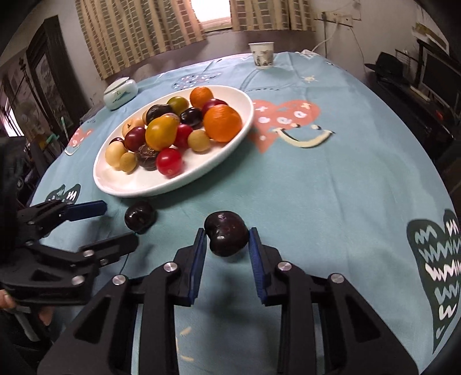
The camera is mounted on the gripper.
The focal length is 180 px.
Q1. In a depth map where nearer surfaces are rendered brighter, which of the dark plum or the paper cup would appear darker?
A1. The paper cup

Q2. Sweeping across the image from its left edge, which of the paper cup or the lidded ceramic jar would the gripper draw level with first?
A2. The lidded ceramic jar

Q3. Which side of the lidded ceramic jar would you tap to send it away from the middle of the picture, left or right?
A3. Right

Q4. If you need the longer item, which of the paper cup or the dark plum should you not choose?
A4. The dark plum

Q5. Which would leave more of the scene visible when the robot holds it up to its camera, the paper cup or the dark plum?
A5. The dark plum

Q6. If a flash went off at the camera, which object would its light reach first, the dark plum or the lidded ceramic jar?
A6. The dark plum

